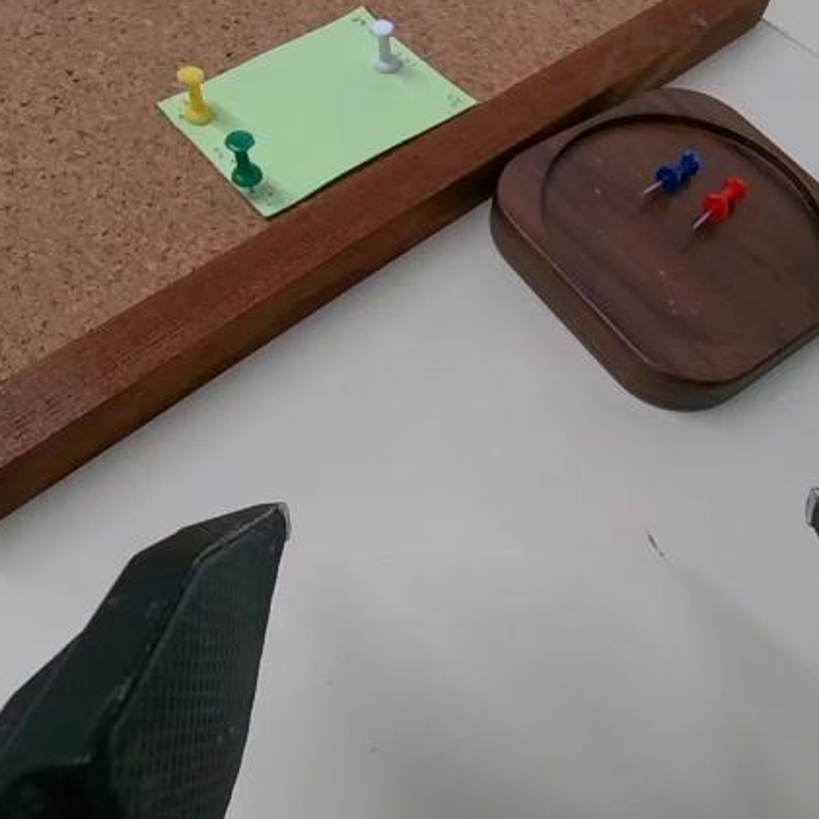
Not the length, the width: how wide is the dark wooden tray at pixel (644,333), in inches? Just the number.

3.5

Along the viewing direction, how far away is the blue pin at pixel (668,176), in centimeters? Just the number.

21.2

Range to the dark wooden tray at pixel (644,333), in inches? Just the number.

7.5

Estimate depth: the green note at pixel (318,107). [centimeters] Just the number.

21.1

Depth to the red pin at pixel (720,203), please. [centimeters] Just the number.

21.1

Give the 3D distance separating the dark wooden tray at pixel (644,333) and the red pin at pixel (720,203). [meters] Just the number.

0.050

